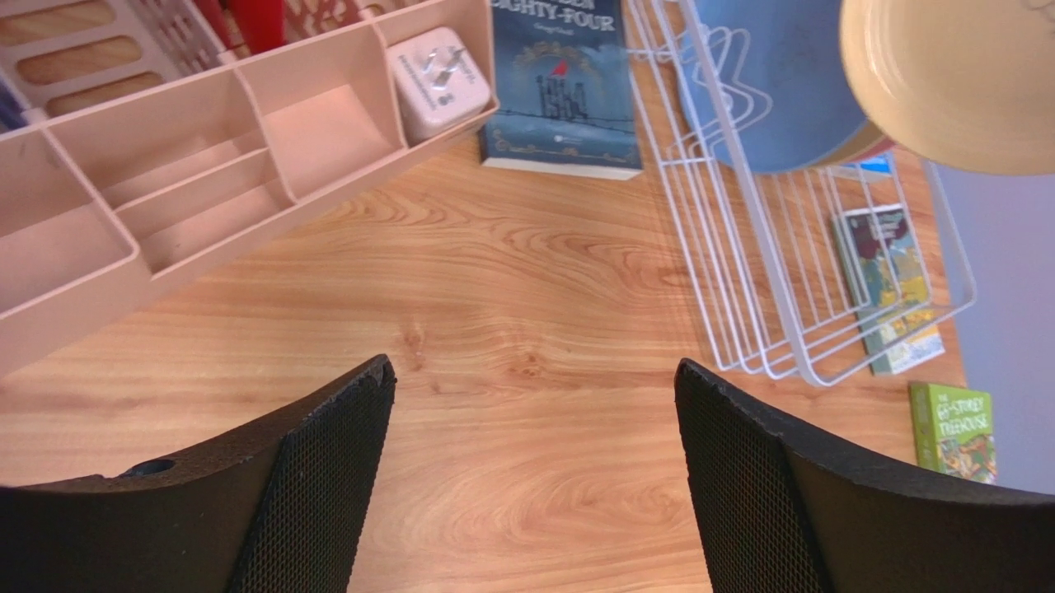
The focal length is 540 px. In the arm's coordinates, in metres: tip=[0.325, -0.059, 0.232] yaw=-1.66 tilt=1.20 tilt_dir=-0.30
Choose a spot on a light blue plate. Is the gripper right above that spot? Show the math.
Light blue plate: pixel (793, 63)
Where the gripper would land: (364, 413)
Gap right in the picture ≈ 0.295 m
Gap up in the picture ≈ 0.291 m
Picture right, in the arm's axes = (cos(yaw), sin(yaw)) = (cos(-1.66), sin(-1.66)) = (-0.089, -0.996)
Picture up, in the arm's axes = (-sin(yaw), cos(yaw)) = (0.996, -0.089)
Move = gap right * picture right + gap up * picture up = 0.295 * (-0.089, -0.996) + 0.291 * (0.996, -0.089) = (0.264, -0.320) m
Goal = tip + move = (0.325, -0.059) + (0.264, -0.320) = (0.589, -0.379) m
Distance to move = sqrt(0.264^2 + (-0.320)^2) = 0.415 m
Lined up (within 0.02 m)? 0.415 >= 0.02, so no
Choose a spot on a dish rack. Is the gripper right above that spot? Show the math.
Dish rack: pixel (785, 322)
Where the gripper would land: (364, 413)
Gap right in the picture ≈ 0.282 m
Gap up in the picture ≈ 0.072 m
Picture right, in the arm's axes = (cos(yaw), sin(yaw)) = (cos(-1.66), sin(-1.66)) = (-0.089, -0.996)
Picture up, in the arm's axes = (-sin(yaw), cos(yaw)) = (0.996, -0.089)
Move = gap right * picture right + gap up * picture up = 0.282 * (-0.089, -0.996) + 0.072 * (0.996, -0.089) = (0.047, -0.287) m
Goal = tip + move = (0.325, -0.059) + (0.047, -0.287) = (0.372, -0.346) m
Distance to move = sqrt(0.047^2 + (-0.287)^2) = 0.291 m
Lined up (within 0.02 m)? 0.291 >= 0.02, so no
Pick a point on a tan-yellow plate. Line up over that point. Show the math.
Tan-yellow plate: pixel (946, 58)
Where the gripper would land: (364, 413)
Gap right in the picture ≈ 0.282 m
Gap up in the picture ≈ 0.213 m
Picture right, in the arm's axes = (cos(yaw), sin(yaw)) = (cos(-1.66), sin(-1.66)) = (-0.089, -0.996)
Picture up, in the arm's axes = (-sin(yaw), cos(yaw)) = (0.996, -0.089)
Move = gap right * picture right + gap up * picture up = 0.282 * (-0.089, -0.996) + 0.213 * (0.996, -0.089) = (0.187, -0.300) m
Goal = tip + move = (0.325, -0.059) + (0.187, -0.300) = (0.512, -0.359) m
Distance to move = sqrt(0.187^2 + (-0.300)^2) = 0.354 m
Lined up before the move (within 0.02 m)? 0.354 >= 0.02, so no
